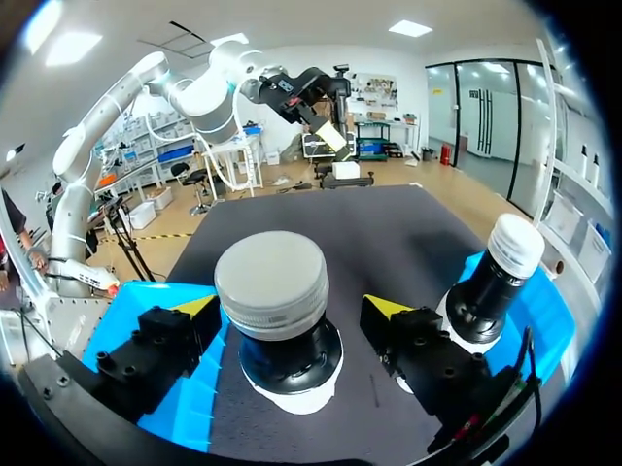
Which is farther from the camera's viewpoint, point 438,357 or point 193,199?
point 193,199

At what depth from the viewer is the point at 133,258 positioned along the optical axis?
139.3cm

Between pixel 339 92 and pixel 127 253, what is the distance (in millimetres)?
2483

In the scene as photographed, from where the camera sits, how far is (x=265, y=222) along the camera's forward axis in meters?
0.481

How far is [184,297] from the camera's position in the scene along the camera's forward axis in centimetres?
22.1

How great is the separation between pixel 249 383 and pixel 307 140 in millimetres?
3498

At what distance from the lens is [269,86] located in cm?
28.2

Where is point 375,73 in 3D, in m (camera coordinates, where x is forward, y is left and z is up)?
(3.112, -1.549, 3.153)

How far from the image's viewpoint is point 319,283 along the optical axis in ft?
0.206

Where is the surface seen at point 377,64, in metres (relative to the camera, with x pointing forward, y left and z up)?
(2.990, -1.590, 3.334)

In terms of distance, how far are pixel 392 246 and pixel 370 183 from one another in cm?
219.3

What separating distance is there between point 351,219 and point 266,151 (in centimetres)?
373.7

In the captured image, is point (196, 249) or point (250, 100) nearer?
point (250, 100)

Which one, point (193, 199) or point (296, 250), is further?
point (193, 199)

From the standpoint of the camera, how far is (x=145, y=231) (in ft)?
6.595

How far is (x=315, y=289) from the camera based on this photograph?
0.201 feet

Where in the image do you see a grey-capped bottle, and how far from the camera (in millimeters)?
[271,277], 64 millimeters

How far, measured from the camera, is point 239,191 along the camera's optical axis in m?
2.759

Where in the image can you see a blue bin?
(550,305)
